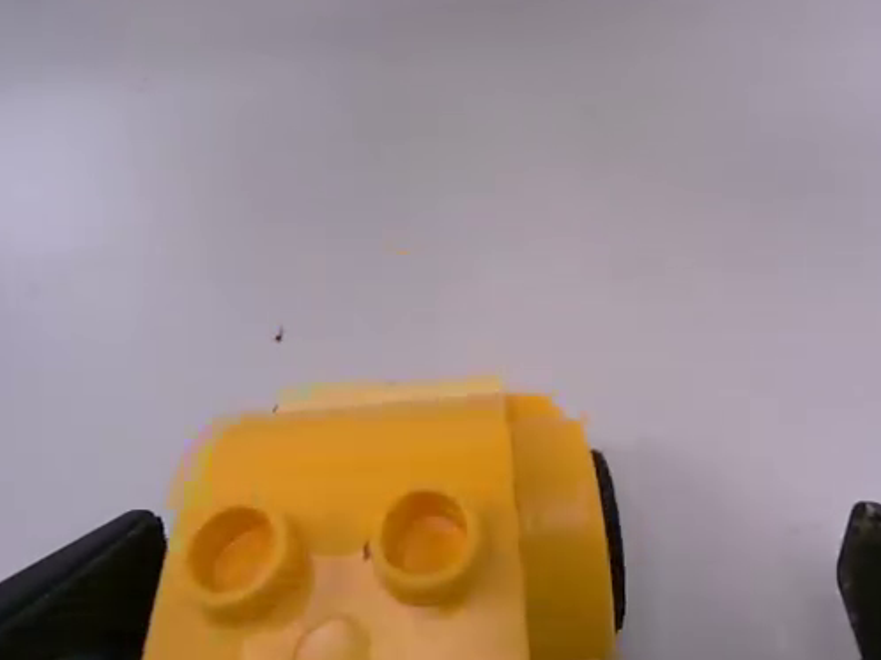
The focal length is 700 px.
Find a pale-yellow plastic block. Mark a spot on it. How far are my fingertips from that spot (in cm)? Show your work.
Where the fingertips would meet: at (502, 546), depth ≈ 9.5 cm
Pale-yellow plastic block: at (315, 544), depth ≈ 6.8 cm
Forward = object depth - fingertip depth = 6.8 - 9.5 = -2.7 cm
Right of the fingertips ≈ -1.8 cm
Down from the fingertips ≈ -1.0 cm
Straight-line distance = sqrt(forward^2 + right^2 + down^2) = sqrt((-2.7)^2 + (-1.8)^2 + (-1.0)^2) = 3.4 cm
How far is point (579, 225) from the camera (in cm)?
16.9
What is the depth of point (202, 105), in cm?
21.4
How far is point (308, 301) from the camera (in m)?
0.159
